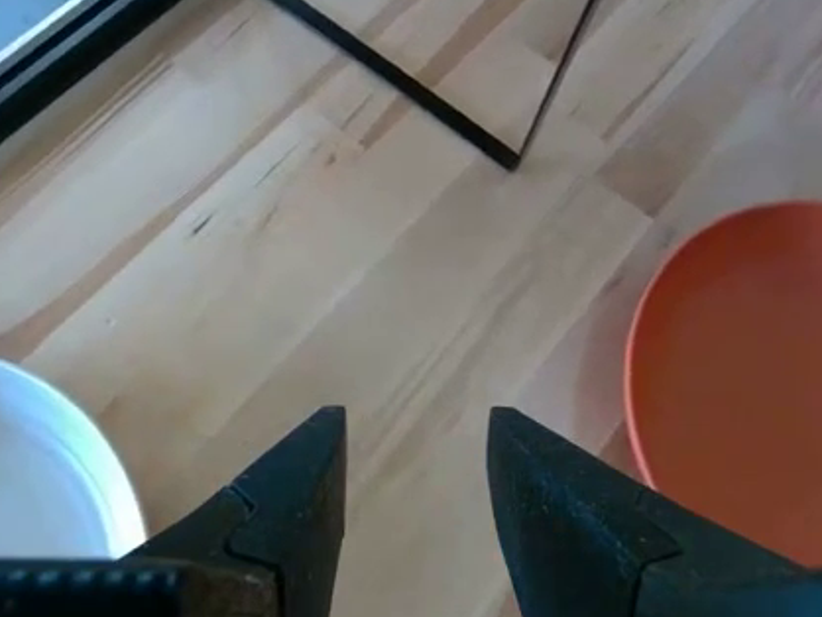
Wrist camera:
Prompt: Would rotating the camera to the right push the orange plate seen at (817, 399) further from the centre of view?
[a] yes
[b] no
Response: b

Prompt: The orange plate seen at (817, 399) lands on which side, right or left, if the image is flipped top-to-bottom?
[a] right
[b] left
Response: a

